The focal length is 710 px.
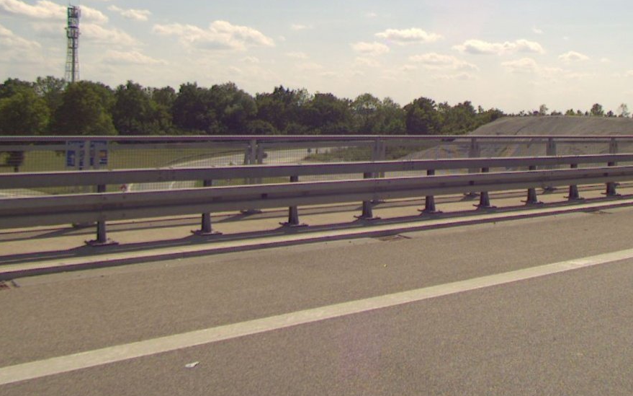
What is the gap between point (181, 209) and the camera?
870 cm

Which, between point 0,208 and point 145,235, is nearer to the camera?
point 0,208

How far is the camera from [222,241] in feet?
28.8

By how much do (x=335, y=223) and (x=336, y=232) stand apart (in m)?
0.65

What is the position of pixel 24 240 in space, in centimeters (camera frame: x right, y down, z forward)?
(-334, 45, 853)

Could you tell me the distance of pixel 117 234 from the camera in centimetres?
896

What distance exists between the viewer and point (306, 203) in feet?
31.9

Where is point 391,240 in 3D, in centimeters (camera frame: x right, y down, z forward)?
(99, 52, 939)

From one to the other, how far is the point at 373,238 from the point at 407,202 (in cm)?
286

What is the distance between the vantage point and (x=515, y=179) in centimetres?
1236

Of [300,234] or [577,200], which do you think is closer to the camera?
[300,234]

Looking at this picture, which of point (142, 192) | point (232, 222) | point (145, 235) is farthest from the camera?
point (232, 222)

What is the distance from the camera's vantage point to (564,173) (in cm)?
1306

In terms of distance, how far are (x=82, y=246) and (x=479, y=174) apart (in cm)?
641

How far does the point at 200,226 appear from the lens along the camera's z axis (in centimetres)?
953

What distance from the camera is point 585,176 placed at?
1351 cm

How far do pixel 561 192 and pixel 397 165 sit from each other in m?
5.10

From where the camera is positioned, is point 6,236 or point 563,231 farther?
point 563,231

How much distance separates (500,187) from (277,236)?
4626 mm

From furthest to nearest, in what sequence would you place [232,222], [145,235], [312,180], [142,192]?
[312,180], [232,222], [145,235], [142,192]

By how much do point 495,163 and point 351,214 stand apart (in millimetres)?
2981

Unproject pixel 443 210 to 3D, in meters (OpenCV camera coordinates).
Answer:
(2.07, 0.19, 11.55)

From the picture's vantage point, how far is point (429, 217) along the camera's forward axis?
11.0 meters
